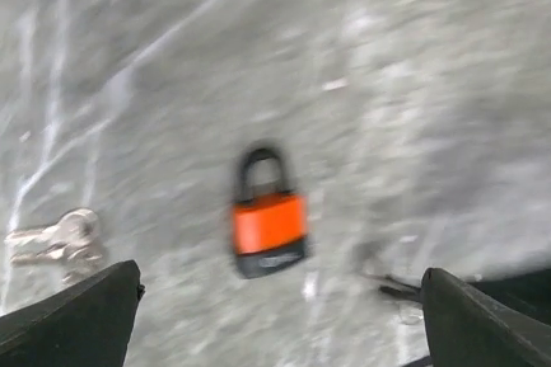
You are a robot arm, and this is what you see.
The span of the orange padlock near x=269, y=219 along its longest direction is 7.4 centimetres.
The orange padlock near x=269, y=219 is roughly 4.2 centimetres across.
The orange padlock near x=269, y=219 and the black shackle near x=264, y=153 are 3.8 centimetres apart.
